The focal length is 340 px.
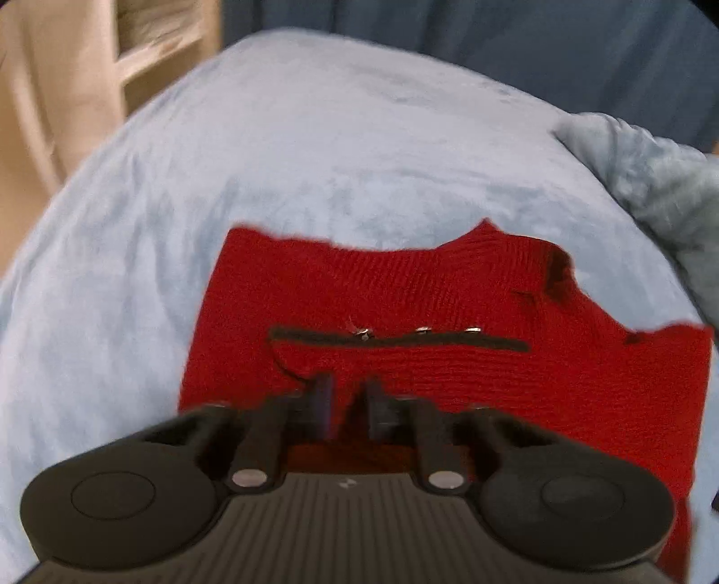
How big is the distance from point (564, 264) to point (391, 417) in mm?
263

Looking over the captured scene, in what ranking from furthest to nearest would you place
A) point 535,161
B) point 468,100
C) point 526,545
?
point 468,100, point 535,161, point 526,545

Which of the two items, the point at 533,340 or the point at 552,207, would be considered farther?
the point at 552,207

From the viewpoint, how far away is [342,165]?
1.162 feet

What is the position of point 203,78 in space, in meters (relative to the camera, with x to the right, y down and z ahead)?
(-0.264, -0.396, 0.468)

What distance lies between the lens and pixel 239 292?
7.37 inches

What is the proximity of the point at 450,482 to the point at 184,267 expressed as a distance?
9.24 inches

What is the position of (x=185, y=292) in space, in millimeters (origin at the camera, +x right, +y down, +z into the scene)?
(-118, -4, 220)

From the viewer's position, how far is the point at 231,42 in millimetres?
767

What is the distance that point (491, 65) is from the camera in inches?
31.44

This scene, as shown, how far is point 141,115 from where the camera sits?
1.190 feet

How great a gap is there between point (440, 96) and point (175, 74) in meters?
0.73

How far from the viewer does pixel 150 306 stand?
0.21 meters

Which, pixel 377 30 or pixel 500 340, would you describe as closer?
pixel 500 340

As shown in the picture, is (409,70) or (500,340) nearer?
(500,340)

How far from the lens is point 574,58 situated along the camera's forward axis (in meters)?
0.68

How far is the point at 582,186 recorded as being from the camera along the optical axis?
501 millimetres

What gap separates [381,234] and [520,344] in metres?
0.15

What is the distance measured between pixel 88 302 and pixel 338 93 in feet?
1.62

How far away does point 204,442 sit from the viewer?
2.76 inches

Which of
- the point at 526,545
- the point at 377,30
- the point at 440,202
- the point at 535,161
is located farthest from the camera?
the point at 377,30

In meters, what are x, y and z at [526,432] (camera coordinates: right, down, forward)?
(0.048, 0.037, 0.077)

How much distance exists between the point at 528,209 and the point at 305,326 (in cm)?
35.6
